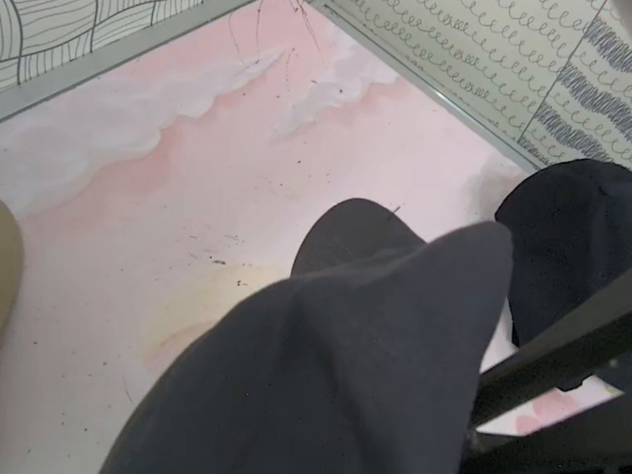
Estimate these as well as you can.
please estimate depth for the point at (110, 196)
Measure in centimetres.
The point at (110, 196) has a depth from the camera of 46.1 centimetres.

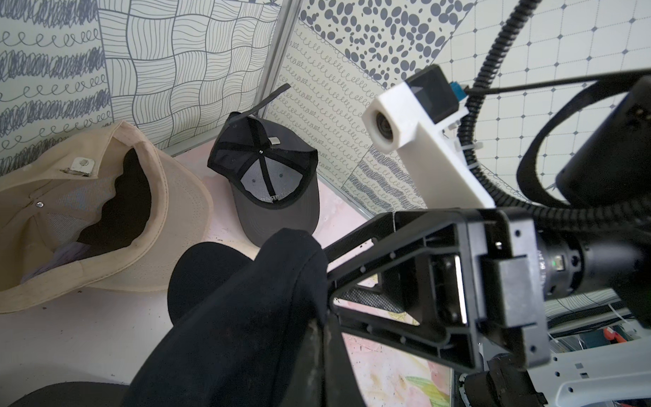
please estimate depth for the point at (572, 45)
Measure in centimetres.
The point at (572, 45) has a depth from the camera of 40.0 centimetres.

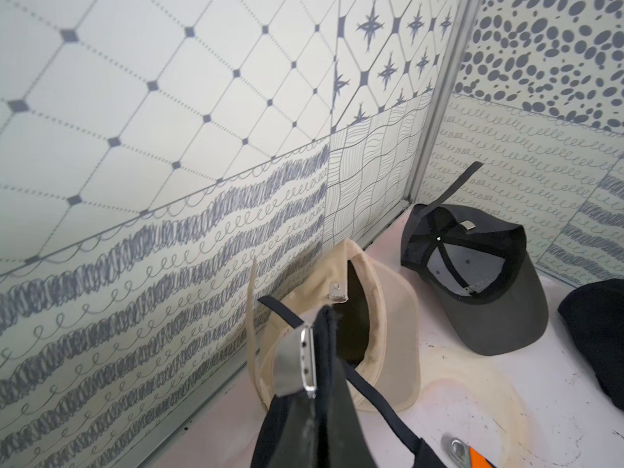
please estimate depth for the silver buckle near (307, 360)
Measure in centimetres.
The silver buckle near (307, 360) has a depth from the camera of 7.5 centimetres.

